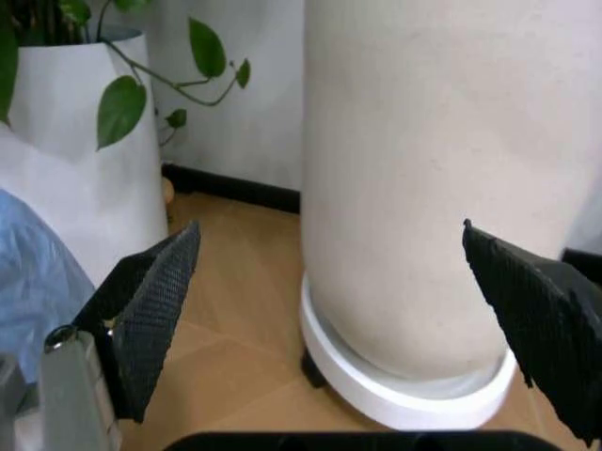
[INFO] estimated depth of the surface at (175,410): 0.52 meters
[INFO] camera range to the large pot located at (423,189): 0.30 meters
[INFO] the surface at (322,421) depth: 0.50 meters
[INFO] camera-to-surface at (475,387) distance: 0.44 meters
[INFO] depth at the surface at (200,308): 0.68 meters
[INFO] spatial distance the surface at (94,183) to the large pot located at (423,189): 0.58 meters
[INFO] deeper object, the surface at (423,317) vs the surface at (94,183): the surface at (94,183)
